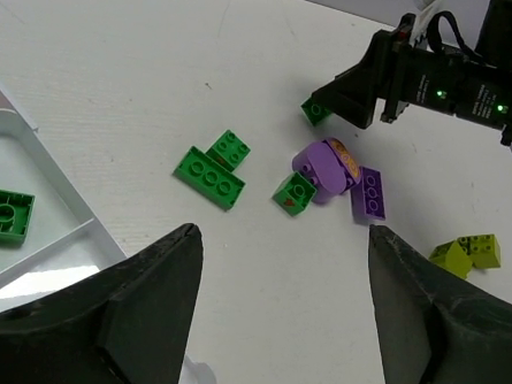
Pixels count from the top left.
Prompt: Relative to the green lego at <205, 174>, is the gripper on the left side? Return a boolean.
Response: false

Prompt: To end up at the green lego at <205, 174>, should the green square studded brick at <297, 191> be nudged left or right?
Response: left

